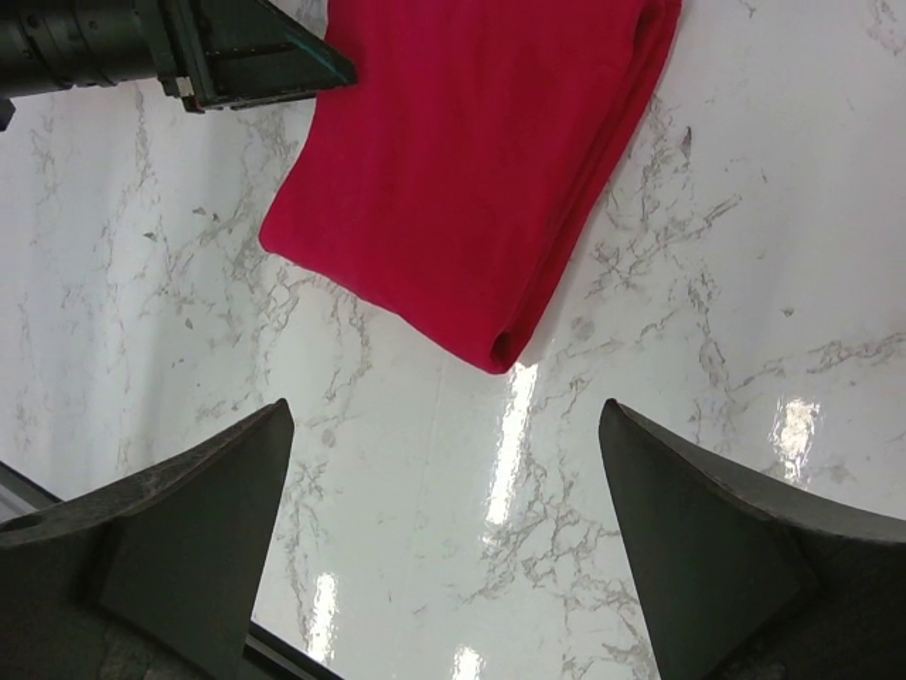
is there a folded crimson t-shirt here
Yes
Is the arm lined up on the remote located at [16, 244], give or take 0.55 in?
I can't spot any remote.
